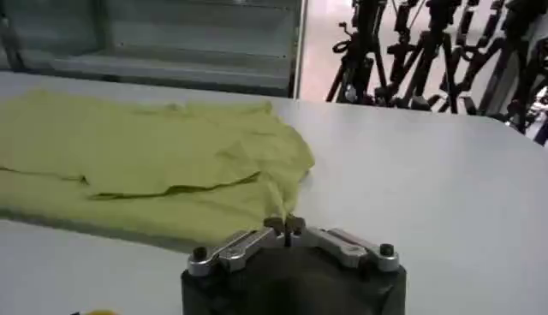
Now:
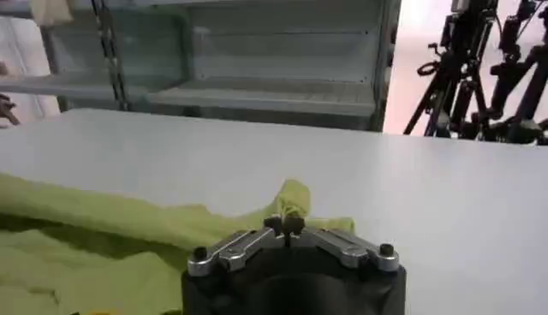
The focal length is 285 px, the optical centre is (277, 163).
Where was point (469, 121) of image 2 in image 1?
[372, 95]
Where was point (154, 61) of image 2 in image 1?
[60, 23]
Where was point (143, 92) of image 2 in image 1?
[48, 58]
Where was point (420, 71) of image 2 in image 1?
[336, 49]
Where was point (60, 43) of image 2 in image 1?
out of view
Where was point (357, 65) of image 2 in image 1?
[279, 40]
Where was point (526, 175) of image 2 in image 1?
[373, 129]
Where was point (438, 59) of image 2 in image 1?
[349, 38]
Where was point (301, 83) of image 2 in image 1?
[226, 56]
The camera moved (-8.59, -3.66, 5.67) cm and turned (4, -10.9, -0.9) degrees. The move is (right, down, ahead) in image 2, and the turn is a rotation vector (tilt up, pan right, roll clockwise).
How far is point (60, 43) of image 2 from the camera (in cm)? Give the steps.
In image 1: out of view, so can't triangulate
Estimated depth ≈ 164.0 cm
